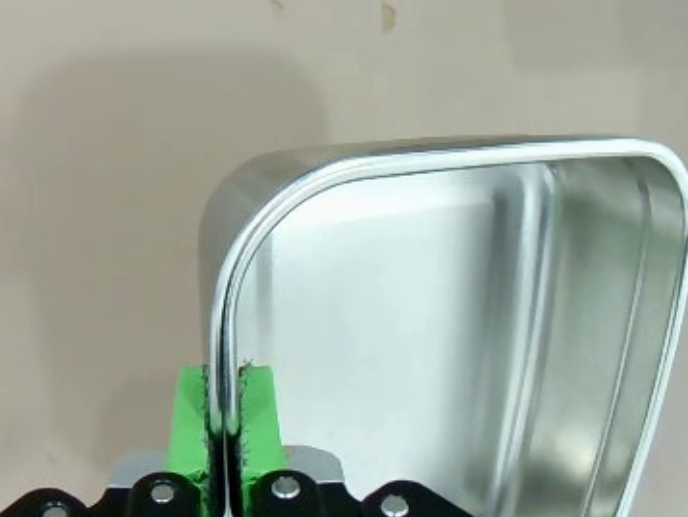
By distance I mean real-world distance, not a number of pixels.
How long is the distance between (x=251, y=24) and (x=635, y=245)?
182 millimetres

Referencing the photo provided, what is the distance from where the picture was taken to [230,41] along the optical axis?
282mm

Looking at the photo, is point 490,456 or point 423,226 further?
point 490,456

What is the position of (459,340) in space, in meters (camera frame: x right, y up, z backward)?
(0.038, -0.027, -0.224)

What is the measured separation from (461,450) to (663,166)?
0.12 metres

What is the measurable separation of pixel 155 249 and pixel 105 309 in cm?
3.5

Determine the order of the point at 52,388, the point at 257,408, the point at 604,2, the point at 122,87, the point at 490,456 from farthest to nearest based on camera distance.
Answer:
the point at 604,2, the point at 52,388, the point at 122,87, the point at 490,456, the point at 257,408

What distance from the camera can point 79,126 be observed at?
26.9 cm

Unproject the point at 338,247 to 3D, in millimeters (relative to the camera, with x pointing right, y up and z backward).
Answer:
(-2, 3, -198)

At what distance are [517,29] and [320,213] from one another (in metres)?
0.20

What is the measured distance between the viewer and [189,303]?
0.31 m

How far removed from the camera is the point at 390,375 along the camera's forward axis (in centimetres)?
21.8

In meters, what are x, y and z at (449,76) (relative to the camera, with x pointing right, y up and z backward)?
(0.052, 0.087, -0.327)

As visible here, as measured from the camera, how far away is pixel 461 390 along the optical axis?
232 millimetres

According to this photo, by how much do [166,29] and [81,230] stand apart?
0.09 m

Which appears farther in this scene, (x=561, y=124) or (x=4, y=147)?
(x=561, y=124)

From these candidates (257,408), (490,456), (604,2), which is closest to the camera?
(257,408)

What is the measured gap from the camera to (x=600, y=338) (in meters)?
0.20

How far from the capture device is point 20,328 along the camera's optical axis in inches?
11.12

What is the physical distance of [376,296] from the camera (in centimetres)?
20.7

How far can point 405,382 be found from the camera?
0.22m

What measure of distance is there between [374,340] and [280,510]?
0.11m

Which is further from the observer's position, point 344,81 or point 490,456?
point 344,81
